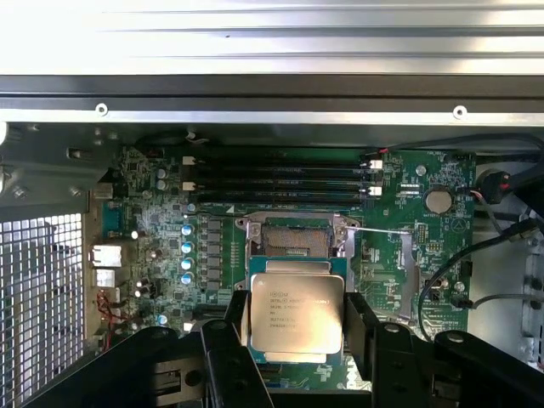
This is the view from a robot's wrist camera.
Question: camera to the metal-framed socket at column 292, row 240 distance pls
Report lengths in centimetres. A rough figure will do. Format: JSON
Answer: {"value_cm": 27}

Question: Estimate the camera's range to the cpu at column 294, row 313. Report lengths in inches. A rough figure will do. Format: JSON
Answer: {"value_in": 6}

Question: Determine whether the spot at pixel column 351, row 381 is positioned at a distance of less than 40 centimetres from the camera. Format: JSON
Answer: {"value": true}

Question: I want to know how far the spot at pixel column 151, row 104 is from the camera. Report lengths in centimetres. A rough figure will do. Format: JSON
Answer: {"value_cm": 13}

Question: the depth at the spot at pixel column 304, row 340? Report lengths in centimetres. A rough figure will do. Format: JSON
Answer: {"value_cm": 14}

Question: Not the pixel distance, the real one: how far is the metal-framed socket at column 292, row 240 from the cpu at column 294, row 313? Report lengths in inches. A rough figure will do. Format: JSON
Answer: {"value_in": 5}

